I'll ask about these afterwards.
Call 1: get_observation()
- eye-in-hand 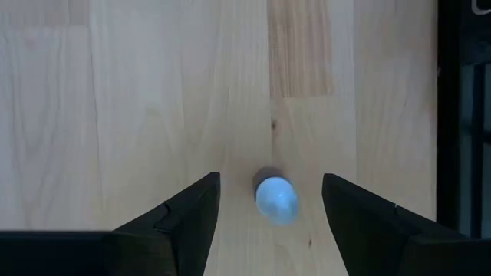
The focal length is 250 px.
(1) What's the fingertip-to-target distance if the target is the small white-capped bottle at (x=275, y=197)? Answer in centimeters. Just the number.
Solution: 1.0
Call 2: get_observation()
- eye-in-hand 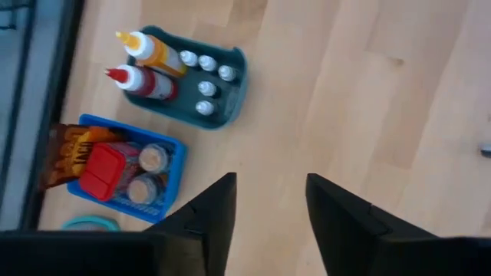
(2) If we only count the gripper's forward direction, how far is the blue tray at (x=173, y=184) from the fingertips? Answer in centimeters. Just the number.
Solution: 19.1
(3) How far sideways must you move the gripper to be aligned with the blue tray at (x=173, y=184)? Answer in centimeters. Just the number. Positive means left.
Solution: 11.0
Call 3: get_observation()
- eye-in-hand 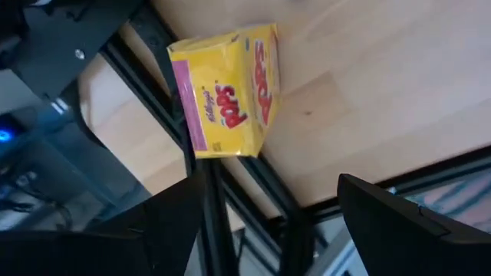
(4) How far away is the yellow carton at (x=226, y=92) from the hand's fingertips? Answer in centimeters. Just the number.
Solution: 5.3
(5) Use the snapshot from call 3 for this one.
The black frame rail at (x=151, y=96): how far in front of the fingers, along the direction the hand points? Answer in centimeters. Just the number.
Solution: 17.3
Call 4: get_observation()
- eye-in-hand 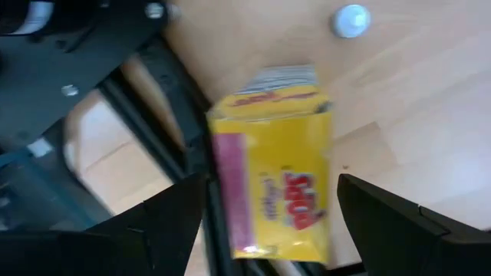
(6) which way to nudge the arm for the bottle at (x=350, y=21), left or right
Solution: right
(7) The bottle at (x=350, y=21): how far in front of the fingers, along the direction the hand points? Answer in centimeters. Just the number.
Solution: 5.8
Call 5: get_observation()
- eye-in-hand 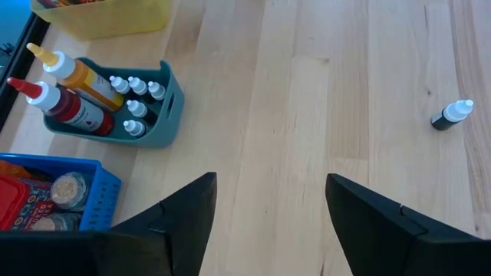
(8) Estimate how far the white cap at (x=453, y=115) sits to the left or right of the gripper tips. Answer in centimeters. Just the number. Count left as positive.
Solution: -18.9
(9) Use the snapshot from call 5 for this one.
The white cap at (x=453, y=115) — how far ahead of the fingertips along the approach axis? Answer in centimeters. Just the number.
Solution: 13.6
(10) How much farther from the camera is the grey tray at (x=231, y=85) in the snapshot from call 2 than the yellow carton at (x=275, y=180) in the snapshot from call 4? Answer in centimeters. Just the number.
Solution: 25.6
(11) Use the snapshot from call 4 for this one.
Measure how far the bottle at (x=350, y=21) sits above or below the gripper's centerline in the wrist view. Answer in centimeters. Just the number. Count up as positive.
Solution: 7.1
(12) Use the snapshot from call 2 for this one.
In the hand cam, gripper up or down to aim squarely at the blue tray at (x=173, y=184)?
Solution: down
